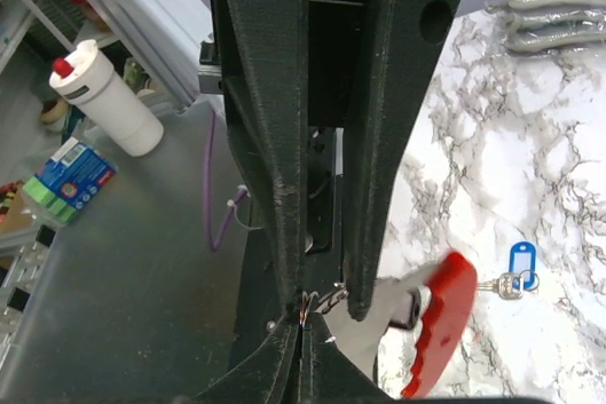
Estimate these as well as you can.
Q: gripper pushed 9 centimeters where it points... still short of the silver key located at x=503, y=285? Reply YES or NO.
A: YES
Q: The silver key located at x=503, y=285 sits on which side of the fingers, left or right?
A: That's right.
